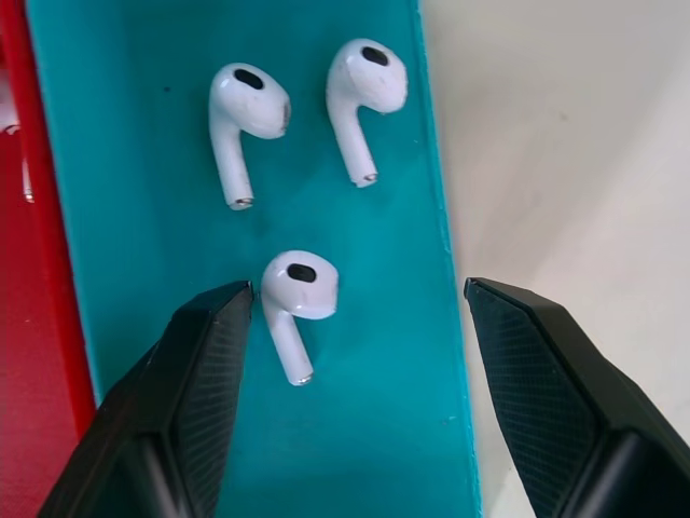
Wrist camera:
- depth to the surface at (181,376) (centimeters): 6
- the surface at (668,425) camera depth (centimeters): 6
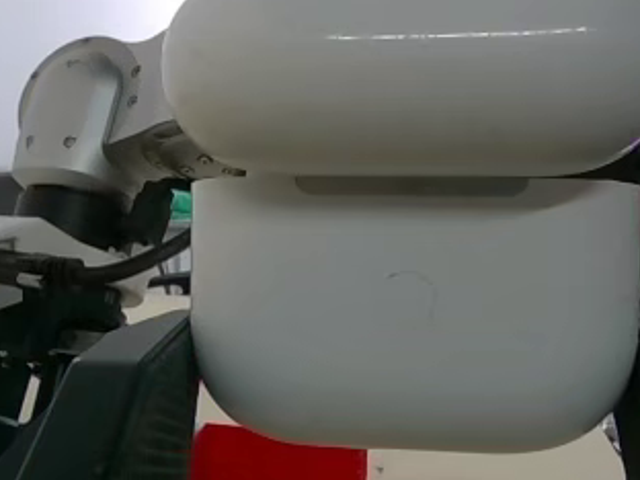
- depth to the case at pixel (413,247) (centimeters): 8
- the surface at (167,163) camera depth (centimeters): 32
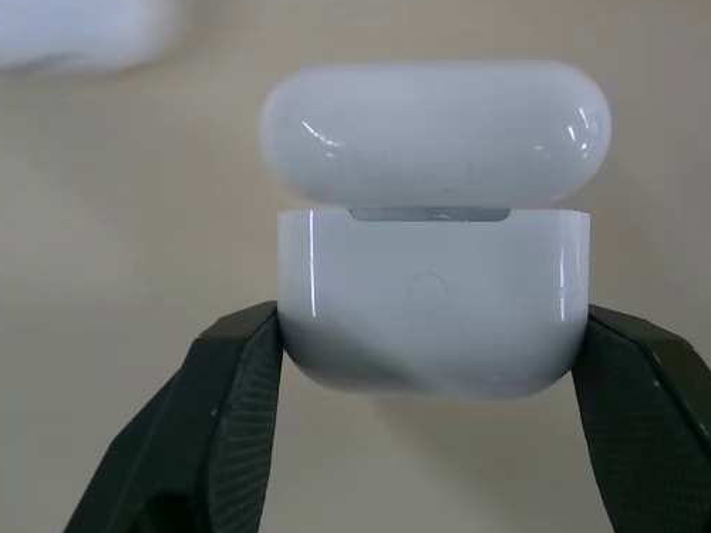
- depth to the white case at pixel (434,316) (centimeters): 8
- the surface at (535,320) camera depth (centimeters): 8
